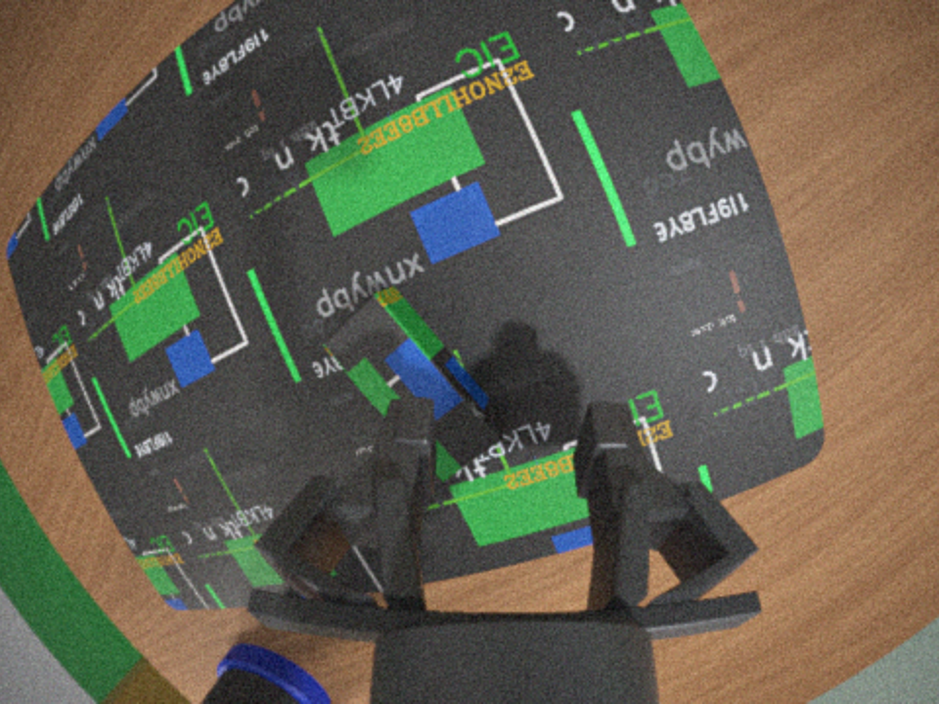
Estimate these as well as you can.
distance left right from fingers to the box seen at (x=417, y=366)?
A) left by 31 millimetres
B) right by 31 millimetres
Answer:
A) left by 31 millimetres
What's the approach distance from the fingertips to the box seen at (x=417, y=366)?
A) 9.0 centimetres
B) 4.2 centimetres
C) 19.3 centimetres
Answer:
B) 4.2 centimetres
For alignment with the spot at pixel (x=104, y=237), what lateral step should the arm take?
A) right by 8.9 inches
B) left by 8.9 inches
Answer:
B) left by 8.9 inches
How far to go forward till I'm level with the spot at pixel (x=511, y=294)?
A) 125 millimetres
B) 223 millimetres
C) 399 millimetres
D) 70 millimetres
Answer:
D) 70 millimetres
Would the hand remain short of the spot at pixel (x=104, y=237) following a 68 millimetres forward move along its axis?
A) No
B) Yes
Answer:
B) Yes
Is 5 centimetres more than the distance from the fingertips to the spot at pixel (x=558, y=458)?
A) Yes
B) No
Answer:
B) No
